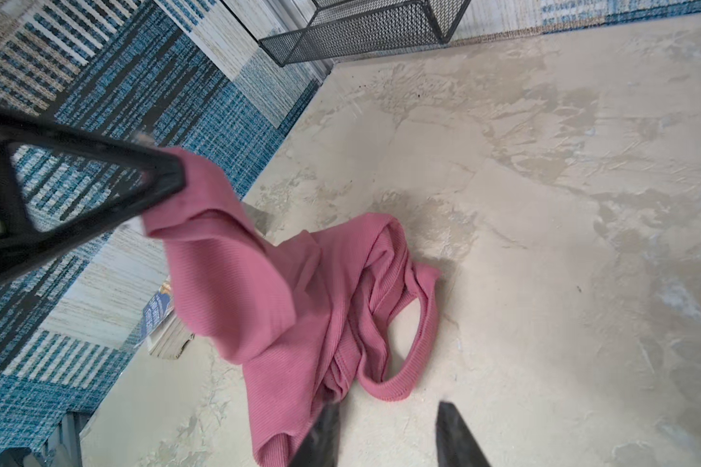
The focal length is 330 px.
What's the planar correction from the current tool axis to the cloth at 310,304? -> Left: 0.057 m / down: 0.067 m.
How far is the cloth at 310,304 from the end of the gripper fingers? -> Approximately 0.166 m.
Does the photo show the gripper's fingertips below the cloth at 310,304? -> Yes.
